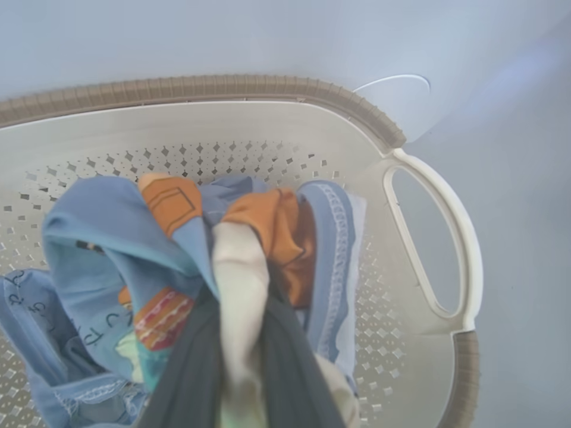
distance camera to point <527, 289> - 343 millimeters.
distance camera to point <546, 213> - 388 millimeters.
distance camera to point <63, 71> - 115 millimeters.
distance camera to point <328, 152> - 193 millimeters.
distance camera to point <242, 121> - 178 millimeters.
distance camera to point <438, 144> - 378 millimeters.
